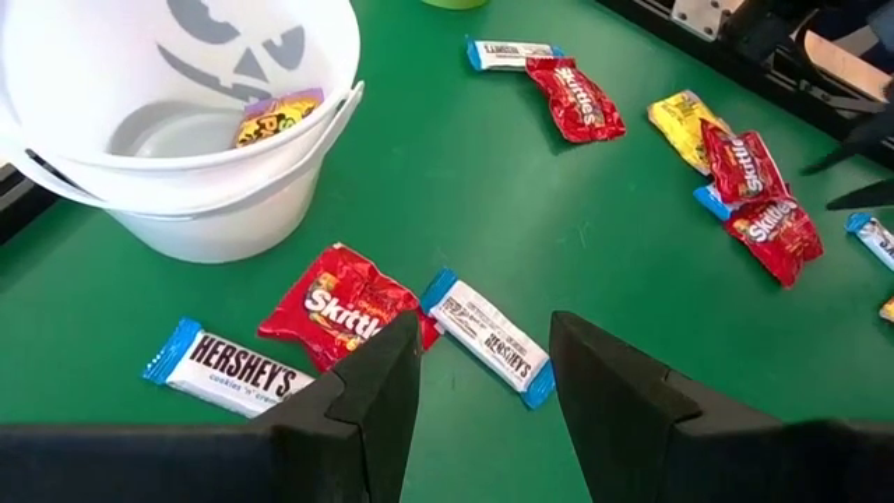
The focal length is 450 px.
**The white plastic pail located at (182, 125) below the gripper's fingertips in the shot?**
No.

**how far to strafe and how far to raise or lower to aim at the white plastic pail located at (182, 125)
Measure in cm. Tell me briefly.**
The offset is 17.8 cm left and 3.6 cm up.

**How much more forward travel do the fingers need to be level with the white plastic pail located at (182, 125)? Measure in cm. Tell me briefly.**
19.4 cm ahead.

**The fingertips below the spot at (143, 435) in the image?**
No.

